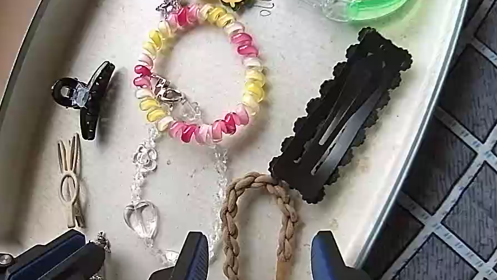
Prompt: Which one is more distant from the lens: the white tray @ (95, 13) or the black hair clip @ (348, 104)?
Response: The white tray.

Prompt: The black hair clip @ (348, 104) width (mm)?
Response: About 26 mm.

